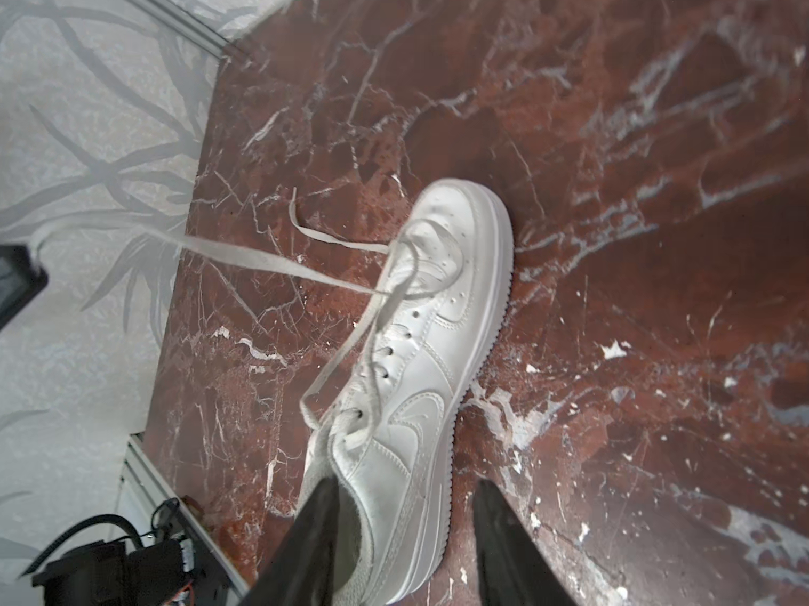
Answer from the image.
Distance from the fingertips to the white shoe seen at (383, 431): 11 centimeters.
